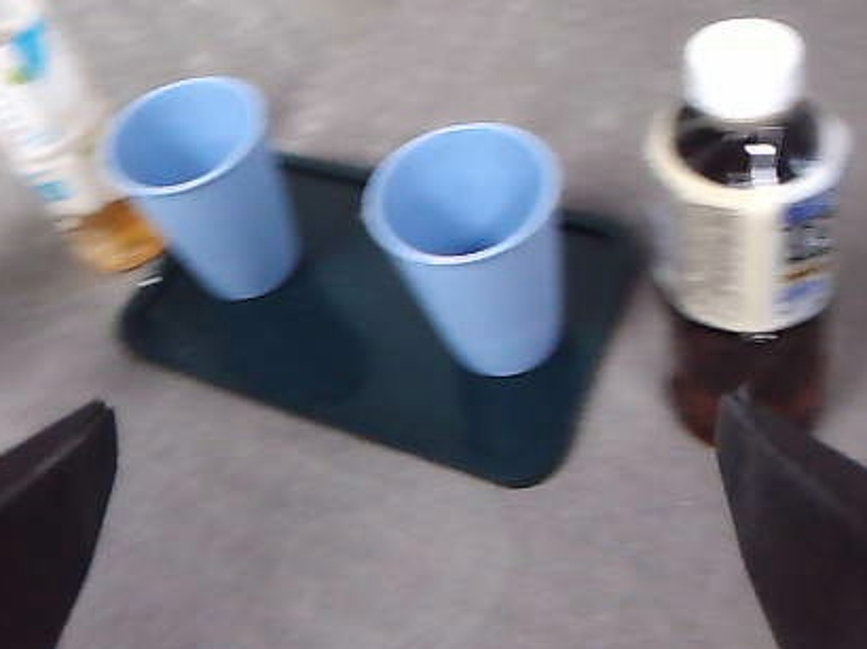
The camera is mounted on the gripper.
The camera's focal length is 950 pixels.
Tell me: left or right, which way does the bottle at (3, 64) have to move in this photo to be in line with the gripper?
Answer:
Right
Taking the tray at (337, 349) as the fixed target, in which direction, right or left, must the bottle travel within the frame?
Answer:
Right
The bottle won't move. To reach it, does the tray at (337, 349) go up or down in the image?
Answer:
Up
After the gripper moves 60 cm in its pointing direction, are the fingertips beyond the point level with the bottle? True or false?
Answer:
True
